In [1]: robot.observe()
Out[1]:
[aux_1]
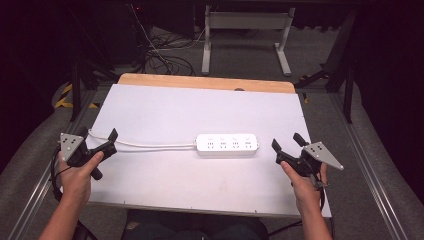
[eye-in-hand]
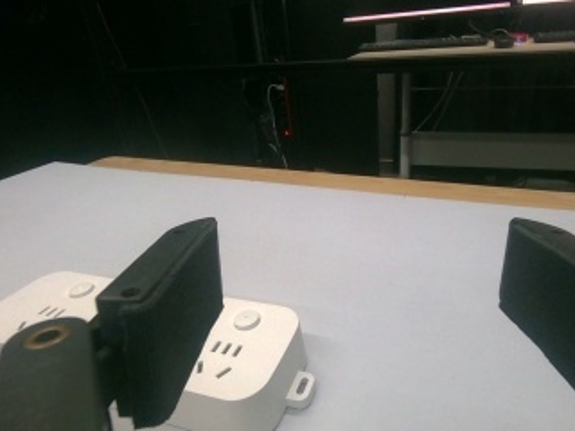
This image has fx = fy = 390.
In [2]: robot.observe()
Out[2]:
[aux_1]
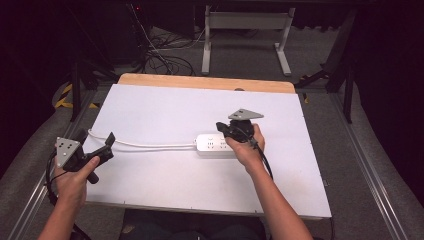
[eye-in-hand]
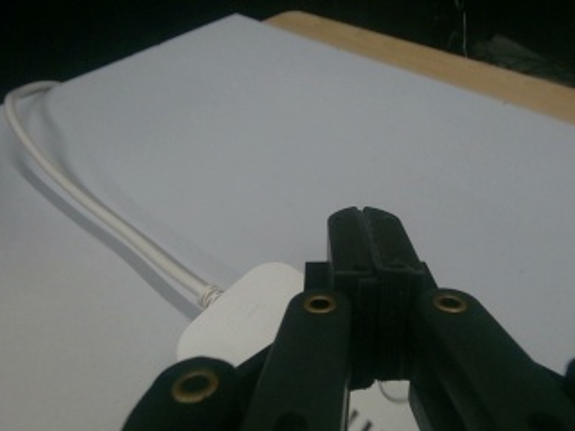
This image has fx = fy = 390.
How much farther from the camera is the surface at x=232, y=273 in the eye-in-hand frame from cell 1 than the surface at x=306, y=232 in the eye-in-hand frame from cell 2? 0.08m
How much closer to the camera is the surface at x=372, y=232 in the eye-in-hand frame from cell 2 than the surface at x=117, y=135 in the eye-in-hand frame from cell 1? 1.35m
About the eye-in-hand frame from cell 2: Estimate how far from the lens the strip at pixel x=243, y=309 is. 0.19m
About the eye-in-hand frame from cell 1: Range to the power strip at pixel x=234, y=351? 0.21m
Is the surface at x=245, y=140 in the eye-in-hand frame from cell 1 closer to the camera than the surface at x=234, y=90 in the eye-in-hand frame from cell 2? No
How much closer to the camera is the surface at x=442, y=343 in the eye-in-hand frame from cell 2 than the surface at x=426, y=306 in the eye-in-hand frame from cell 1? 0.21m
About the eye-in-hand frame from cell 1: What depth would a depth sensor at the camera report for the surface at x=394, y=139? 2.01m
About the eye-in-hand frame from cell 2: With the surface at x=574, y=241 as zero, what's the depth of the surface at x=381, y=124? 0.11m
